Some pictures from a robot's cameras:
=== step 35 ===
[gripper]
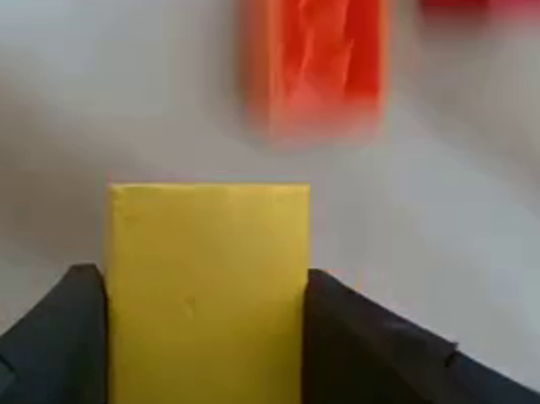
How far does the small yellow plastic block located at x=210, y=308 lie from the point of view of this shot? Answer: 9.7 cm
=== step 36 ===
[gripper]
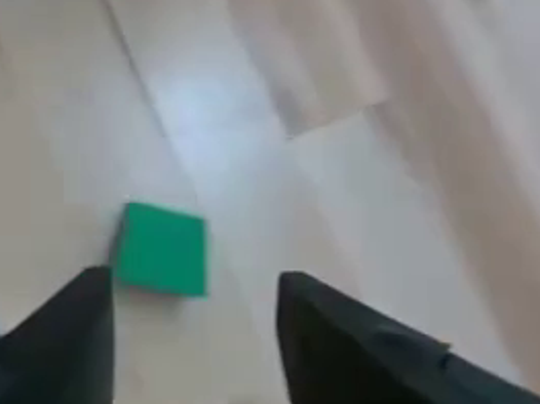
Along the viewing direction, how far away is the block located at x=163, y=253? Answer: 23.5 cm
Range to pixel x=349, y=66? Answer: 27.4 cm
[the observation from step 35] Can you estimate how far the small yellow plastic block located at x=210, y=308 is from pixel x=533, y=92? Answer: 16.8 cm
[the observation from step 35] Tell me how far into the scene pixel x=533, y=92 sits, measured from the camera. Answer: 23.0 cm
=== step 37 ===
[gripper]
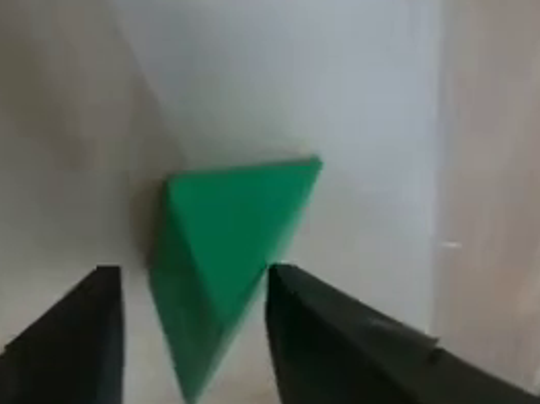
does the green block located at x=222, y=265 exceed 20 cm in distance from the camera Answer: no
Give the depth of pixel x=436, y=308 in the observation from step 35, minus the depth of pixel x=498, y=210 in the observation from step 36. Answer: -5.3 cm
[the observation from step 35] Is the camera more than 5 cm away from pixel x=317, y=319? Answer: yes
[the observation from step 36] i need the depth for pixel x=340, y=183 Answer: 26.7 cm
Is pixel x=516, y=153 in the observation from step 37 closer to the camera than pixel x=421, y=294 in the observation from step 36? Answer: yes
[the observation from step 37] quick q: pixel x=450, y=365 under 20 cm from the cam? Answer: yes
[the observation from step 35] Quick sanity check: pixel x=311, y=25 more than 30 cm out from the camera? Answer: no
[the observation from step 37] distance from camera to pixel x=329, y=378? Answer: 8.5 cm
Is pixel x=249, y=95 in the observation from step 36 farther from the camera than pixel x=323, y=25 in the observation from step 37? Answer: yes
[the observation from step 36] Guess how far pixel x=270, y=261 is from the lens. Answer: 25.5 cm
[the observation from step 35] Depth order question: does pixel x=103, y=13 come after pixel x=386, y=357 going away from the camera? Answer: yes
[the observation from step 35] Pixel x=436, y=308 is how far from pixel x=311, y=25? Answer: 10.7 cm
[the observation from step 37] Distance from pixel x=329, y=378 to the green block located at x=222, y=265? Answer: 3.5 cm
